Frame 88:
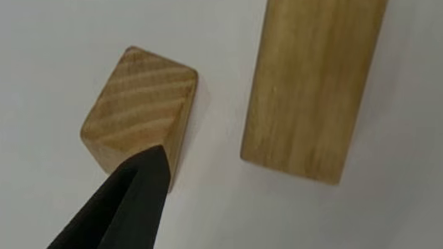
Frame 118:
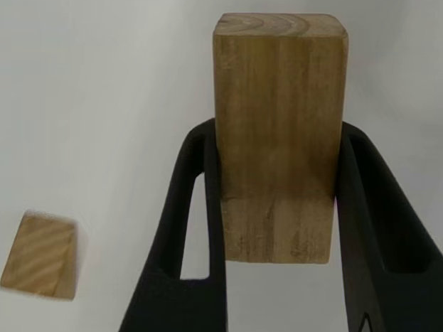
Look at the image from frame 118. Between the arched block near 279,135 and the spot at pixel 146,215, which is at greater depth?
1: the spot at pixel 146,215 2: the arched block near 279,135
1
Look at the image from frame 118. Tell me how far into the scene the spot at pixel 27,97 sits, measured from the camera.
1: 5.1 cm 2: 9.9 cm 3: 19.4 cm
3
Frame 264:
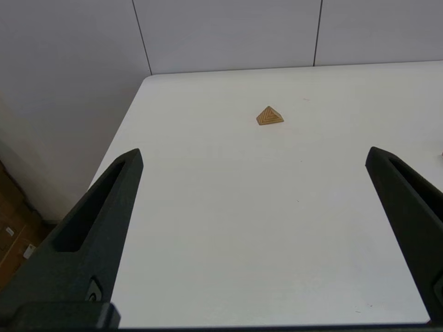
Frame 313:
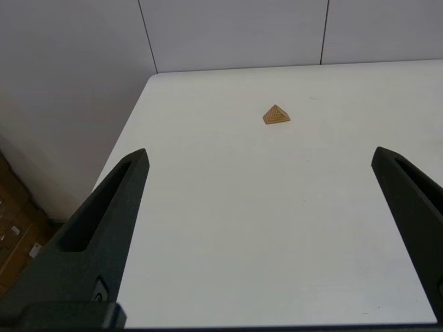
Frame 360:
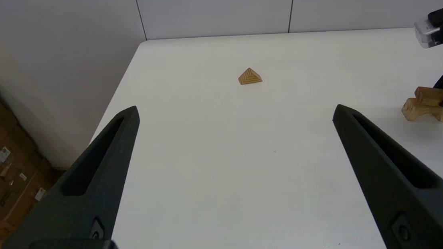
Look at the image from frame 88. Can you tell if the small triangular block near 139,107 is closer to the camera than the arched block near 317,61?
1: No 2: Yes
1
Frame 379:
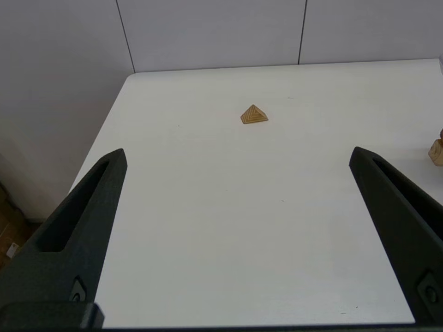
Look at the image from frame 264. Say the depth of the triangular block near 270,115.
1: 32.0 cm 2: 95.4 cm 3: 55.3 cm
3
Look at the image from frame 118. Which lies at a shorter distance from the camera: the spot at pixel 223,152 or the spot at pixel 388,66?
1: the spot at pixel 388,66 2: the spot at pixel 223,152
2
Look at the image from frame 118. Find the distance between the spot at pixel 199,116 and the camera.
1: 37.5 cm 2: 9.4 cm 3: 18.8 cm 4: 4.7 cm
3
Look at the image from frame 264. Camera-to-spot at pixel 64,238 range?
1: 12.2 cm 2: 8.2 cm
2
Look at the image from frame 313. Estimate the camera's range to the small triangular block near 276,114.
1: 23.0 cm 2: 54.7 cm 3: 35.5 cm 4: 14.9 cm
2
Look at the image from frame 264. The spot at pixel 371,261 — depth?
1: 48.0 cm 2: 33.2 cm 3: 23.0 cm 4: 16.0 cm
2
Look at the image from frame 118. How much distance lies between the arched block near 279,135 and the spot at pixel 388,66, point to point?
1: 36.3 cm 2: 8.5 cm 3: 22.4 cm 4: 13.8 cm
2
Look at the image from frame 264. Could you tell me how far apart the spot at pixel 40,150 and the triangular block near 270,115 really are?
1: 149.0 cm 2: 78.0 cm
2
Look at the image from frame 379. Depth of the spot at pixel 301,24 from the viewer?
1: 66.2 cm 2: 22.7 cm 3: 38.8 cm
1
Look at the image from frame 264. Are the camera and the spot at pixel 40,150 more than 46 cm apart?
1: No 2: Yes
2
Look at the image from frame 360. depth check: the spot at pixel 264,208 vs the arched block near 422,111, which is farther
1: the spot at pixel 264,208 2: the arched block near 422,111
2
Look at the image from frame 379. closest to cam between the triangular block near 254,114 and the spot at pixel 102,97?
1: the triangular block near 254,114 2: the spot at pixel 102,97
1
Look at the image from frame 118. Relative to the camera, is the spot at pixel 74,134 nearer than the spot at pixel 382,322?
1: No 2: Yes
1
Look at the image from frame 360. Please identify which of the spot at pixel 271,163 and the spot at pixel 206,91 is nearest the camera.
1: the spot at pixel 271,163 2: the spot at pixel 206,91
1
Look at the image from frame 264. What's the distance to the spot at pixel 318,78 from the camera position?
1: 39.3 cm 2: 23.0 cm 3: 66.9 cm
3
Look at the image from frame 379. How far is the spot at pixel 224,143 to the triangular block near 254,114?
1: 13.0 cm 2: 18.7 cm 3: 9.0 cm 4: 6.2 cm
3
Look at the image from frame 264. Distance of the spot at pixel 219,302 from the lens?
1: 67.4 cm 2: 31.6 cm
2
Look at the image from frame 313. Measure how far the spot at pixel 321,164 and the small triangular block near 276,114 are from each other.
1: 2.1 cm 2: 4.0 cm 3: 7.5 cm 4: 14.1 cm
4
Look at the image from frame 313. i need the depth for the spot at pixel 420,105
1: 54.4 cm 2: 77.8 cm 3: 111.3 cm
1
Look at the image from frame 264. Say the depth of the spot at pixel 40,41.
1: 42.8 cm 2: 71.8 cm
2
